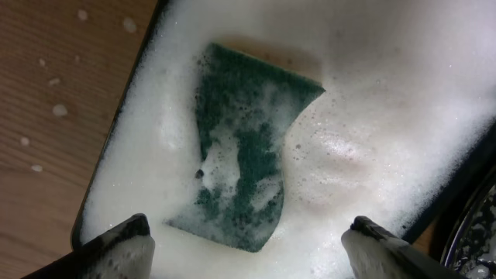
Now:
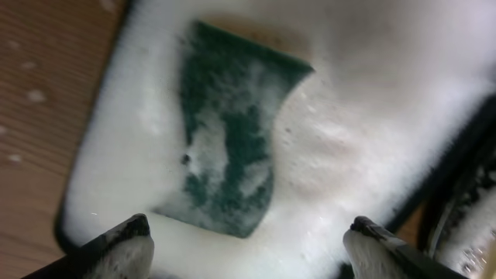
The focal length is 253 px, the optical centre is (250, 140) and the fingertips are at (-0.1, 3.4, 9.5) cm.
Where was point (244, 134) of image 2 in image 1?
[256, 150]
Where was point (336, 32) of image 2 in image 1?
[346, 54]
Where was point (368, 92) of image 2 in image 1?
[377, 111]
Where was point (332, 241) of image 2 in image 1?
[342, 257]
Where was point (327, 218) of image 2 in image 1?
[337, 234]
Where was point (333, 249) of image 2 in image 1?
[343, 265]
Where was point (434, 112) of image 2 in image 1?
[442, 131]
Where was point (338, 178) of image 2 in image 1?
[347, 194]
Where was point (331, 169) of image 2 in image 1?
[340, 185]
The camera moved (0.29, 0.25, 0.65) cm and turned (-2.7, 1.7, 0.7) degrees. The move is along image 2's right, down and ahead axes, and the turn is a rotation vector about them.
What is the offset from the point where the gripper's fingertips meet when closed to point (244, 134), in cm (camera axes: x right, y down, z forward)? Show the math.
Same point in image 1: (256, 150)
Lens distortion: small
With the camera's turn undone = (256, 150) rotated by (2.7, -1.7, -0.7) degrees = (249, 138)
Shift in x = 249 - 244 = 5 px, too small to triangulate
Depth by eye ~ 15.7 cm
Right of the camera = (x - centre x) * depth / focal length = (244 - 250) * 15.7 / 253 = -0.4 cm
Down from the camera = (y - centre y) * depth / focal length = (134 - 140) * 15.7 / 253 = -0.4 cm
Offset = (right, down, depth) - fingertips = (-0.4, -0.4, 15.7) - (-0.1, 3.4, 9.5) = (-0.3, -3.8, 6.2) cm
Between the fingers? no
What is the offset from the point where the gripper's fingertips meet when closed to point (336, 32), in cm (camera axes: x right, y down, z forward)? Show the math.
Same point in image 1: (346, 54)
Lens distortion: small
With the camera's turn undone = (346, 54) rotated by (2.7, -1.7, -0.7) degrees = (338, 40)
Shift in y = 40 - 32 = 8 px, too small to triangulate
Depth by eye ~ 13.9 cm
Right of the camera = (x - centre x) * depth / focal length = (336 - 250) * 13.9 / 253 = 4.7 cm
Down from the camera = (y - centre y) * depth / focal length = (32 - 140) * 13.9 / 253 = -5.9 cm
Offset = (right, down, depth) - fingertips = (4.7, -5.9, 13.9) - (-0.1, 3.4, 9.5) = (4.8, -9.3, 4.4) cm
Between the fingers? no
